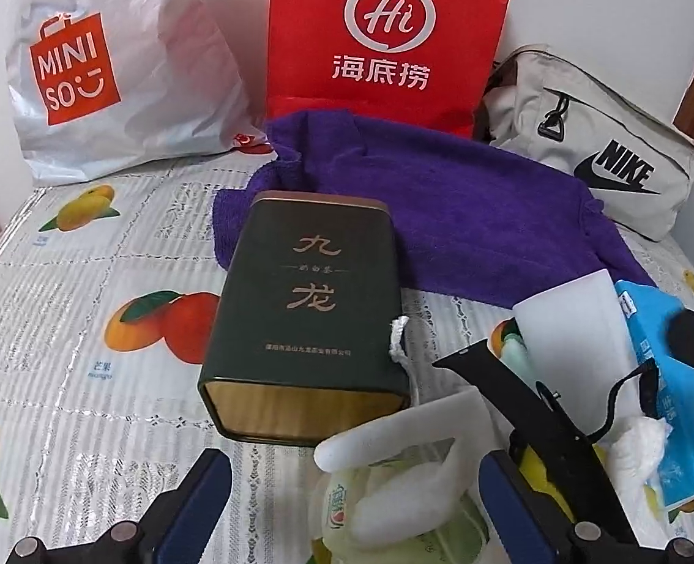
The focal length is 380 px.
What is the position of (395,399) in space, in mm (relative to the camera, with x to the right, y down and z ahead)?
(18, 42, 131)

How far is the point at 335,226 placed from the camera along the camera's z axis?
187mm

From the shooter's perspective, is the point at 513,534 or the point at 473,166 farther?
the point at 473,166

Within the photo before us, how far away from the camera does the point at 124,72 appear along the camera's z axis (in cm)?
23.3

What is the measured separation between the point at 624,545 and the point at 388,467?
3.77 inches

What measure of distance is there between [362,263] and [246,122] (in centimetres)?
29.6

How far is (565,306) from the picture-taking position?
156 mm

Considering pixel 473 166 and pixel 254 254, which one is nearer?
pixel 254 254

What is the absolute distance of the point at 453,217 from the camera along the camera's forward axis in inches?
12.48

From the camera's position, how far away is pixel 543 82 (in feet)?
1.195

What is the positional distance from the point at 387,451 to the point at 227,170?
0.300 meters

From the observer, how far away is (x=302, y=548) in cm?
13.1

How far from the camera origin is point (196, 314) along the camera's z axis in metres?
0.215

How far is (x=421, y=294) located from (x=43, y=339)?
259mm

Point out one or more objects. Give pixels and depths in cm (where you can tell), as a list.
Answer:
- white glove [416,425]: 12.3 cm
- grey Nike pouch [600,151]: 36.1 cm
- red paper bag [385,22]
- white Miniso bag [111,51]
- black strap [532,414]: 12.5 cm
- dark green tea tin [305,314]: 14.5 cm

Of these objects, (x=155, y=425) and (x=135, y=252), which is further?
(x=135, y=252)

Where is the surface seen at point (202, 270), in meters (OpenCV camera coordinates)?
(-0.096, -0.010, 0.241)

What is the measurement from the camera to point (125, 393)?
0.173 metres
